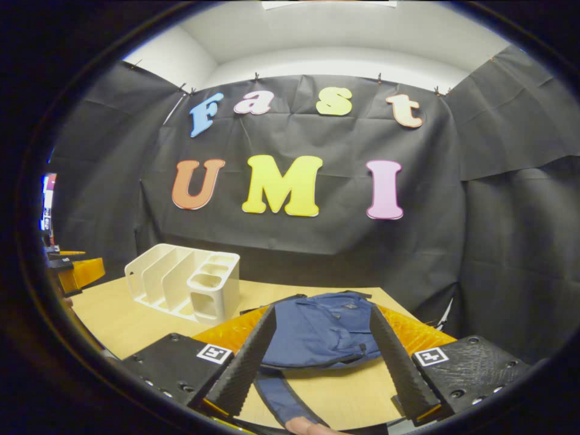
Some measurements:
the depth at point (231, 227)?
Around 0.893m.

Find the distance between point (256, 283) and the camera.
Roughly 0.841m.

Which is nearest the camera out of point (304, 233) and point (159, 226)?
Closer: point (304, 233)

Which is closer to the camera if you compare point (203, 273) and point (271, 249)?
It's point (203, 273).

